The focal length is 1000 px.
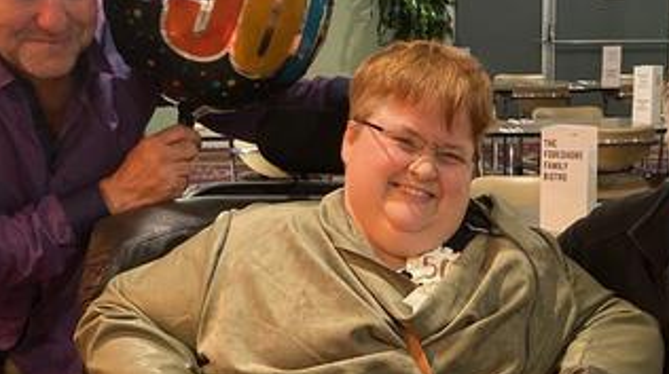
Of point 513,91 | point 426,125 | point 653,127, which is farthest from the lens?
point 513,91

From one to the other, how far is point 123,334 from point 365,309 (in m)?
0.34

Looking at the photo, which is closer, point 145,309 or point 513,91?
point 145,309

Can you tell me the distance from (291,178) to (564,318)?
23.5 inches

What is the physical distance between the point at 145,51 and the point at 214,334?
465 millimetres

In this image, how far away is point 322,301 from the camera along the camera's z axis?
145cm

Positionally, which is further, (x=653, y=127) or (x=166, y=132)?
(x=653, y=127)

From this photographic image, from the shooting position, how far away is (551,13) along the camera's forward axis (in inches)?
450

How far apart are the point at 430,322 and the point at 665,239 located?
0.44 meters

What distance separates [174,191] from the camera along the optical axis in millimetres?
1689

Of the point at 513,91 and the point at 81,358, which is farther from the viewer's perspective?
the point at 513,91

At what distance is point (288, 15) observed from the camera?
1596 millimetres

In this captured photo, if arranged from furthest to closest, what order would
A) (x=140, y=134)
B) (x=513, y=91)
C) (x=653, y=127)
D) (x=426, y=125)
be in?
(x=513, y=91)
(x=653, y=127)
(x=140, y=134)
(x=426, y=125)

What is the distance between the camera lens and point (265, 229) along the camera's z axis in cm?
154

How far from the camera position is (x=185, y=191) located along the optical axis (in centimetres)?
178

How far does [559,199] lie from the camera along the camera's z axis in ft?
8.99

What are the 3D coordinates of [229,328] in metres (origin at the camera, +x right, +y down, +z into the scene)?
(-0.15, 0.21, 1.46)

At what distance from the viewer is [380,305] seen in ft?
4.70

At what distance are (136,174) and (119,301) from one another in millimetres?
251

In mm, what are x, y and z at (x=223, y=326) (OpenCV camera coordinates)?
(-160, 203, 1462)

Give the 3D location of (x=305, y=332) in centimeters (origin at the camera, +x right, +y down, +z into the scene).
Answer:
(-4, 21, 142)

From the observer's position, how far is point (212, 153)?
10.1 meters

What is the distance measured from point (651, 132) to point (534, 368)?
12.9 feet
